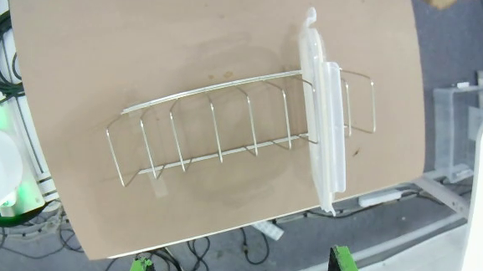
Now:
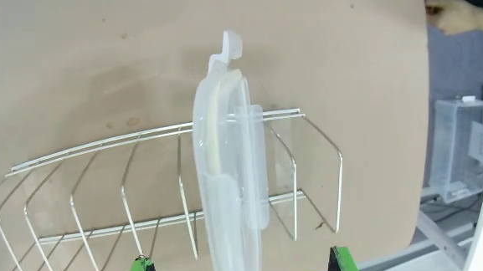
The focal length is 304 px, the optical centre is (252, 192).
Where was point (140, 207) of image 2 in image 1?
[229, 138]
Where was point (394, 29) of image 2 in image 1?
[391, 15]
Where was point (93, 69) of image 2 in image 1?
[199, 38]
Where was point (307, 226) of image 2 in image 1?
[347, 150]
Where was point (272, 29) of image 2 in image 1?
[316, 16]
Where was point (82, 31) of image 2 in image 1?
[190, 12]
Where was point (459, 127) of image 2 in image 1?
[457, 112]
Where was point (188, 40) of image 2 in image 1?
[265, 22]
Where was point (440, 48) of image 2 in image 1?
[433, 40]
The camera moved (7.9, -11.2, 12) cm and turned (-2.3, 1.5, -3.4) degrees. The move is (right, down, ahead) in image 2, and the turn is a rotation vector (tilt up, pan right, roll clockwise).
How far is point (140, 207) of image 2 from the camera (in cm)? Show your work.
Match in image 1: (229, 138)
Lens distortion: too large to triangulate
Depth by eye ≈ 29.4 cm
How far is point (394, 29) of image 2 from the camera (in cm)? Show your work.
Match in image 1: (391, 15)
Lens distortion: too large to triangulate
Depth by eye ≈ 25.9 cm
